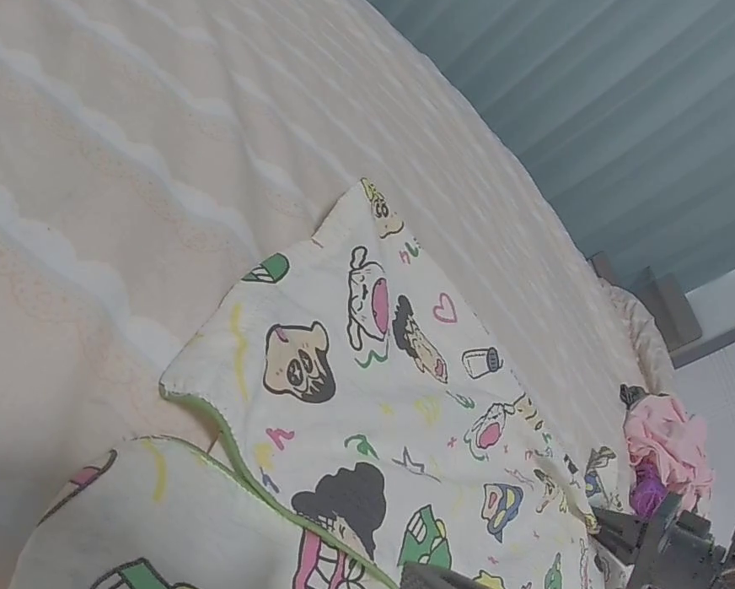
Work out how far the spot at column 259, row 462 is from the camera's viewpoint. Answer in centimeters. It's 14.9 cm away.
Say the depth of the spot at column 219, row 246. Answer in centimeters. Looks like 19.5 cm.
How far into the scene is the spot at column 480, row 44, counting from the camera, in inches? Approximately 52.5 in.
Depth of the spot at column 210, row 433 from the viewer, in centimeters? 14.3 cm or so.
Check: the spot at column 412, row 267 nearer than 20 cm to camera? no
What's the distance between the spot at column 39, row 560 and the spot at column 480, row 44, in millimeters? Close to 1575 mm.
